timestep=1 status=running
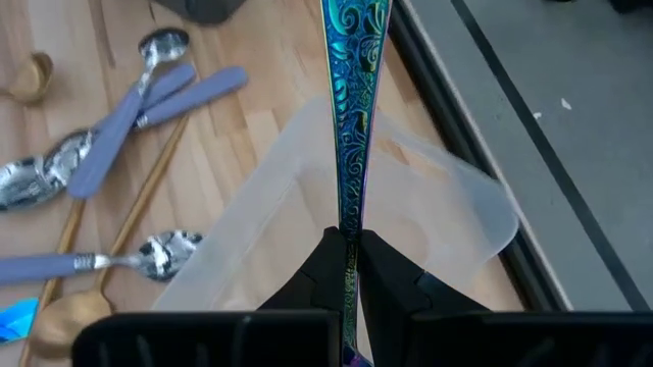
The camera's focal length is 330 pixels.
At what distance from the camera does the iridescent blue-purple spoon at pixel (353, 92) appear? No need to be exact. 84 millimetres
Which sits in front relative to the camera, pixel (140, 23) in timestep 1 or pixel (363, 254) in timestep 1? pixel (363, 254) in timestep 1
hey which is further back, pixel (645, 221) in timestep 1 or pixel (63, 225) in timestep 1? pixel (645, 221) in timestep 1
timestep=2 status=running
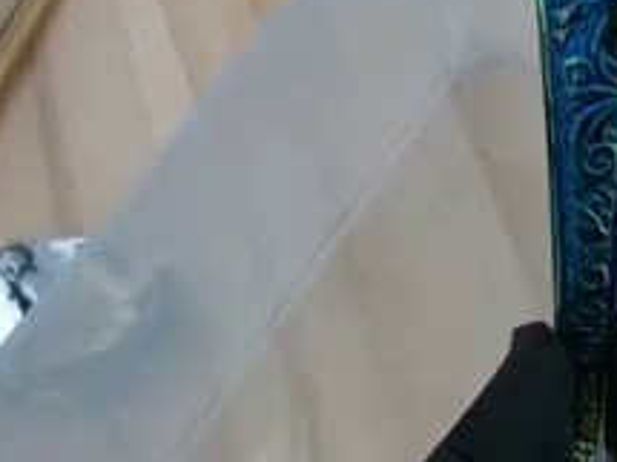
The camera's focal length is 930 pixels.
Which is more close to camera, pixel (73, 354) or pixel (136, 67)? pixel (73, 354)
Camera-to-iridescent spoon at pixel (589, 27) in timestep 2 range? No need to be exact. 84 millimetres
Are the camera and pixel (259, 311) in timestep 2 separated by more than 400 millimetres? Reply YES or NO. NO
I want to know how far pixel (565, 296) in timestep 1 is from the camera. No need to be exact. 241 millimetres
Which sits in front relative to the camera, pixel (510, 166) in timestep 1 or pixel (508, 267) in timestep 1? pixel (508, 267) in timestep 1
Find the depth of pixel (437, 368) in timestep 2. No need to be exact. 203 millimetres
